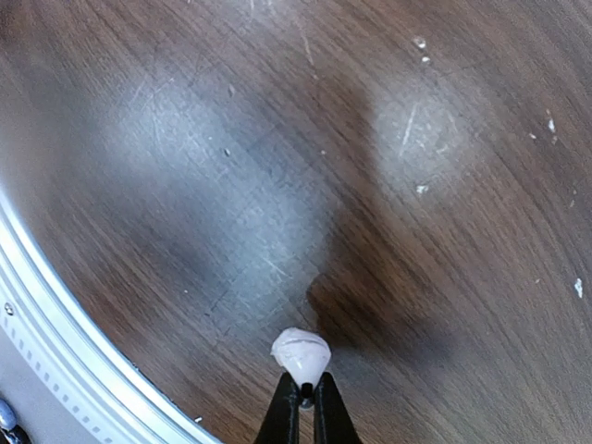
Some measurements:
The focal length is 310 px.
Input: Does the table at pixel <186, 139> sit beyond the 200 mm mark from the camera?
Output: no
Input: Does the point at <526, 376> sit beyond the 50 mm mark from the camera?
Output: yes
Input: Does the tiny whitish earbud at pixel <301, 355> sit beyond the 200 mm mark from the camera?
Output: no
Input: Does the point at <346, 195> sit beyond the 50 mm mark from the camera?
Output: yes
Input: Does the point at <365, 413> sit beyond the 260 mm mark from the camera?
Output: no
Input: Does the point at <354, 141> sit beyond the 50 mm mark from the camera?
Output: yes
